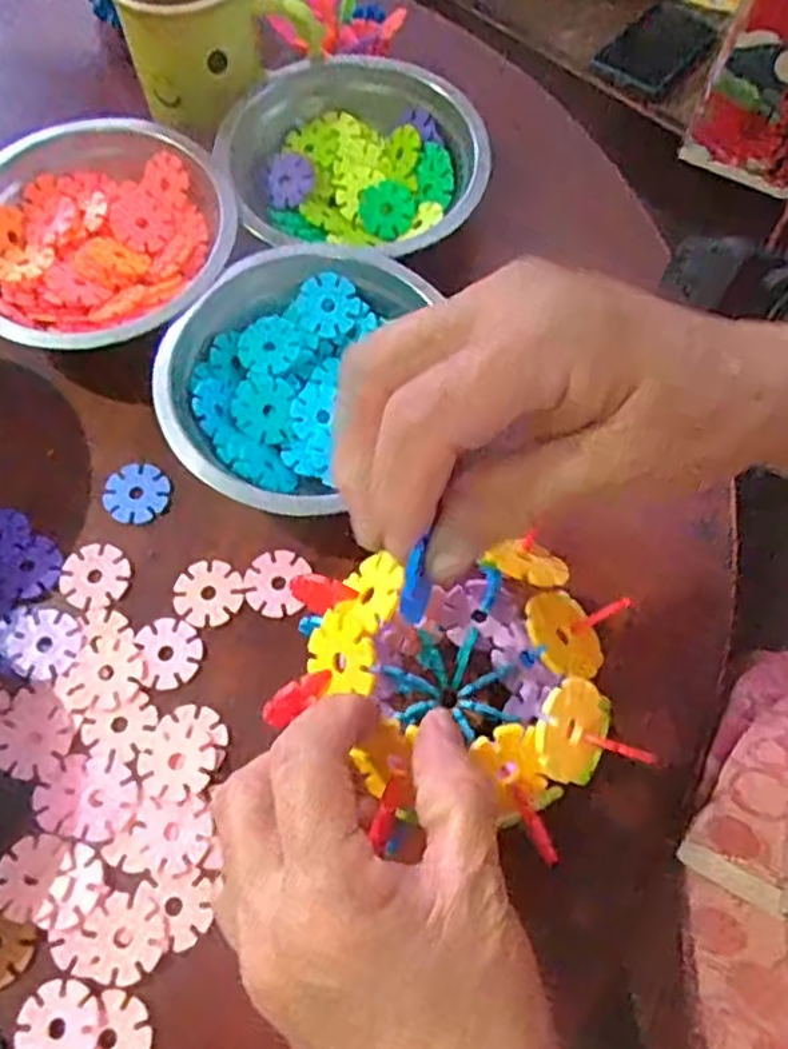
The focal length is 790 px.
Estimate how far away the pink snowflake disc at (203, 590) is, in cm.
36.8
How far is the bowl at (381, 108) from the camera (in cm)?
44.8
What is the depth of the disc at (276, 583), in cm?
37.1
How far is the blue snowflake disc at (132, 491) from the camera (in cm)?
39.2
